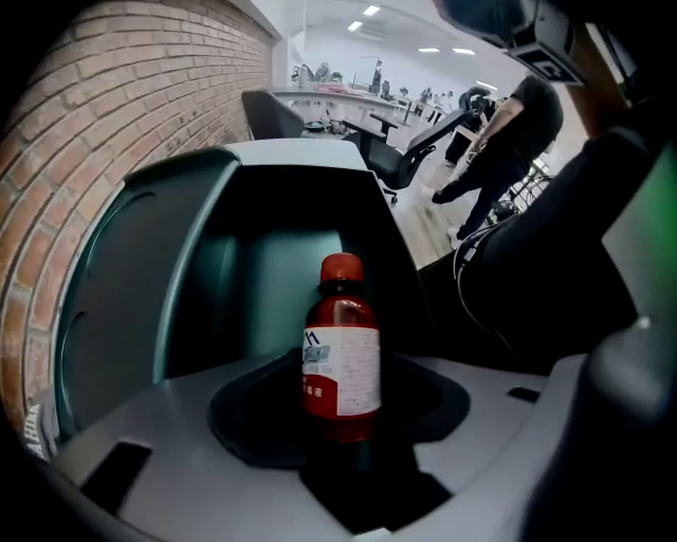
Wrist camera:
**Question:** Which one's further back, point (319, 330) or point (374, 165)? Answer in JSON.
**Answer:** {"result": "point (374, 165)"}

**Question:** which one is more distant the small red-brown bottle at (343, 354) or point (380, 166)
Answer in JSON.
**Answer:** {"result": "point (380, 166)"}

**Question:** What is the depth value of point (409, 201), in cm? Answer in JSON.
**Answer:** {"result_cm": 151.2}

